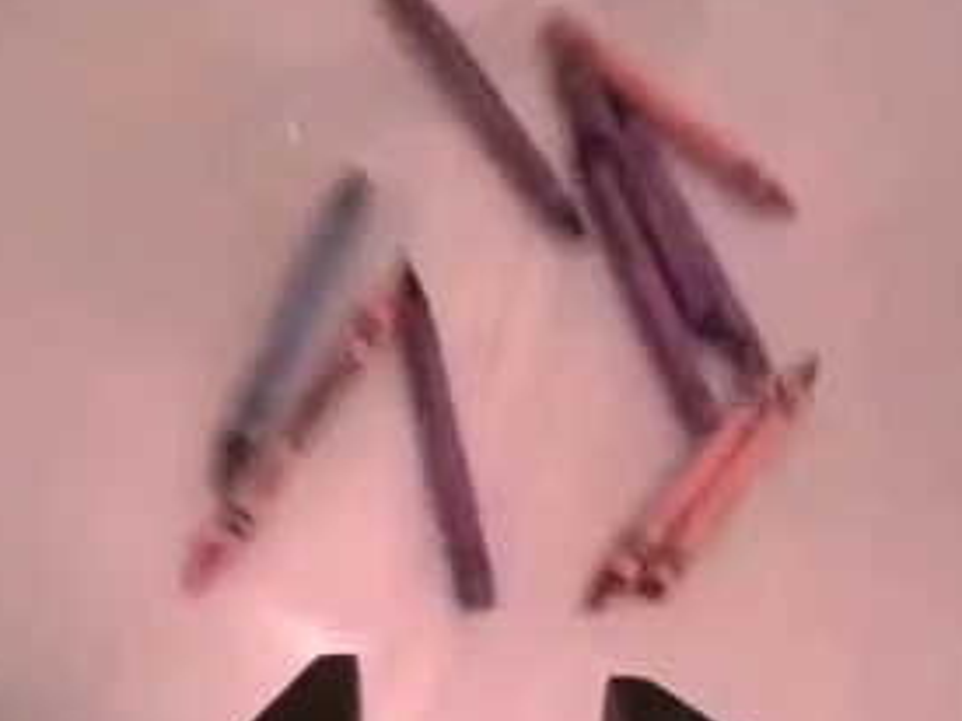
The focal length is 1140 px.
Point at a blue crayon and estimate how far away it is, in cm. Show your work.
Position in the image: (316, 267)
Opposite edges: (220, 489), (361, 172)
Apparent size = sqrt((361 - 220)^2 + (489 - 172)^2) = 347 px
Actual size: about 9.3 cm
Depth = focal length * actual size / apparent size = 1140 * 9.3 / 347 = 30.6 cm
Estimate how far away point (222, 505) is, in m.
0.277
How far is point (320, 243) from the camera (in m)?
0.293
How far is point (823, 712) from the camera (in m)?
0.322
